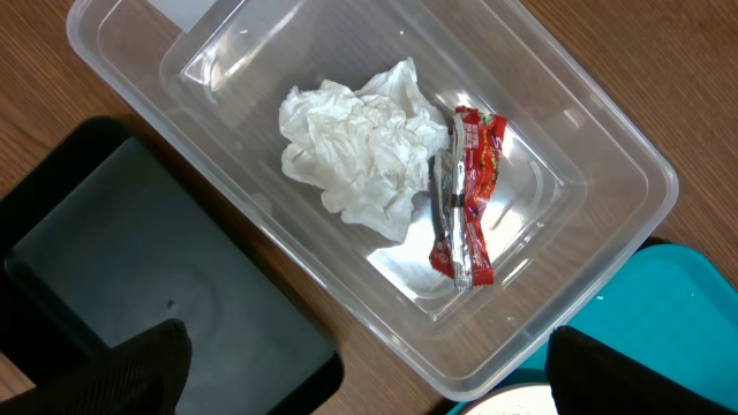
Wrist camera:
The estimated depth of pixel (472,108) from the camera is 277 millimetres.
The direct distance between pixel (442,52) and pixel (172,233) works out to 267 millimetres.
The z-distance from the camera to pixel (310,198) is 310 millimetres.
